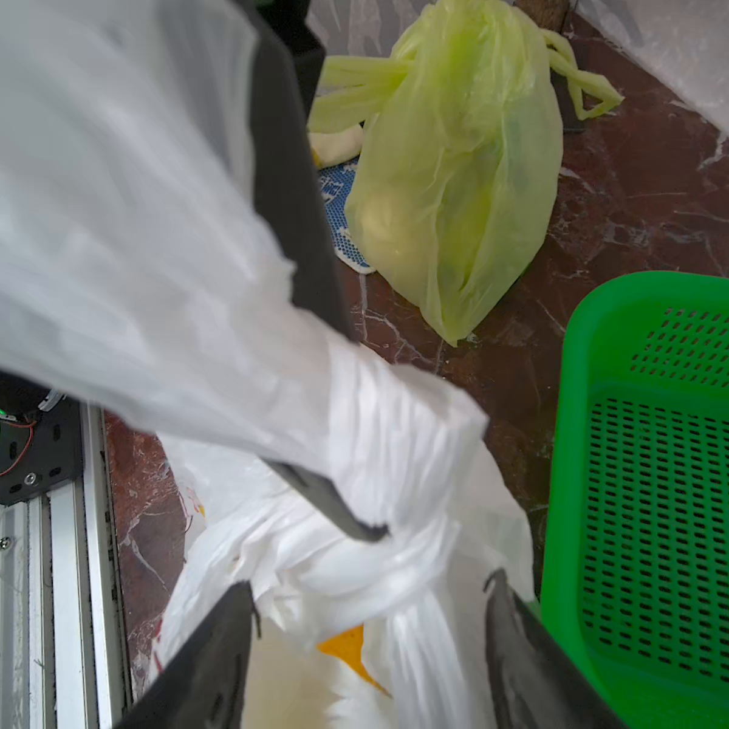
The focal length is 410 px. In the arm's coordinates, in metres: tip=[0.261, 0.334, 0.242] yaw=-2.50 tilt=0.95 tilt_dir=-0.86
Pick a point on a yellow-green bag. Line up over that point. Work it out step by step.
Yellow-green bag: pixel (449, 203)
Going straight down, the gripper lands at: (368, 600)
Offset right in the picture ~ 0.050 m
Offset up in the picture ~ 0.250 m
Picture right, in the arm's axes = (cos(yaw), sin(yaw)) = (cos(-2.50), sin(-2.50)) = (-0.801, -0.598)
Picture up, in the arm's axes = (-sin(yaw), cos(yaw)) = (0.598, -0.801)
Move = offset right * picture right + offset up * picture up = 0.050 * (-0.801, -0.598) + 0.250 * (0.598, -0.801) = (0.109, -0.230) m
New position = tip + move = (0.261, 0.334) + (0.109, -0.230) = (0.370, 0.104) m
Length of the move = sqrt(0.109**2 + (-0.230)**2) = 0.255 m
Lined up already (within 0.02 m)? 0.255 >= 0.02, so no
